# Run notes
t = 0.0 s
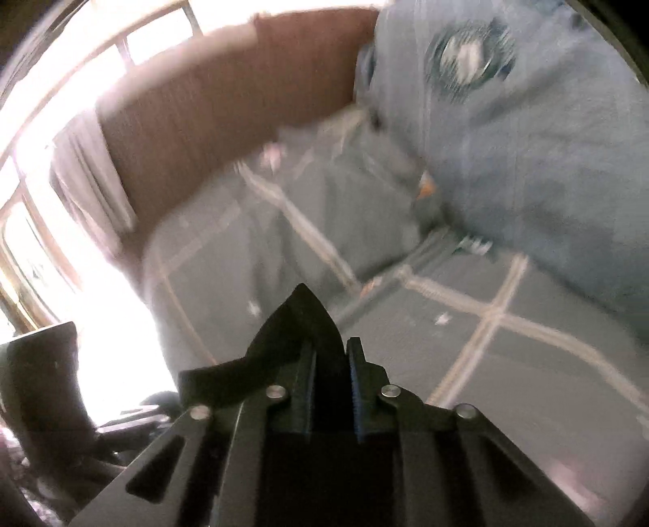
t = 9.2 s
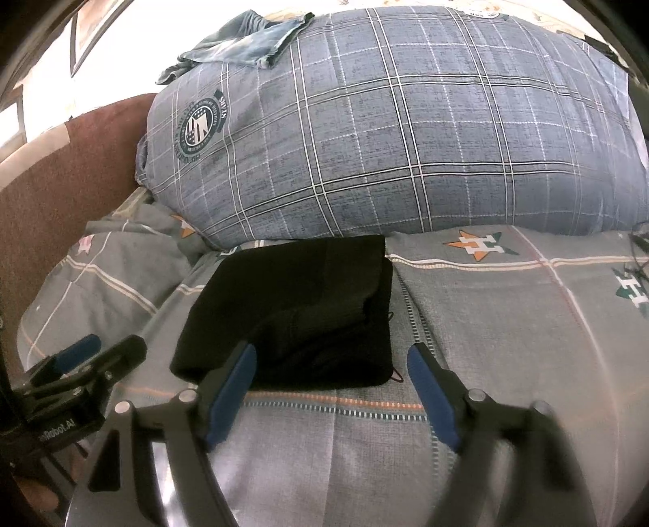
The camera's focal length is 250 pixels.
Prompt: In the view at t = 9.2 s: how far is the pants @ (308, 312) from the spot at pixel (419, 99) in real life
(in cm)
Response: ~35.9cm

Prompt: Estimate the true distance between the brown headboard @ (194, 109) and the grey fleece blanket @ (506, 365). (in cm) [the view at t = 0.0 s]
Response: ~64.5cm

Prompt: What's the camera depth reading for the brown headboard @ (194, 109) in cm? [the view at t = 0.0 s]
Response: ~37.2cm

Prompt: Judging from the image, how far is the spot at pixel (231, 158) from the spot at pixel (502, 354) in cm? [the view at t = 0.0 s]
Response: ~56.1cm

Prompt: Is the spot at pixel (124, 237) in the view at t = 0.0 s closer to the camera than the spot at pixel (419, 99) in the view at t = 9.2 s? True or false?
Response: false

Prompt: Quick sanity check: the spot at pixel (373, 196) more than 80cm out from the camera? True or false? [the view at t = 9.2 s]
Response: false

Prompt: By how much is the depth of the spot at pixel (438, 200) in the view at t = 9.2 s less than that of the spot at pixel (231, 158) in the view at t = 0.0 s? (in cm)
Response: 10.5cm

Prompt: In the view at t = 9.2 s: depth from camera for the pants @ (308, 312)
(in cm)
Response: ~16.3cm

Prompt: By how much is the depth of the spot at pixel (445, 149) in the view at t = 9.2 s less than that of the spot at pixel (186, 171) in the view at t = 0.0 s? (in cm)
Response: 11.6cm

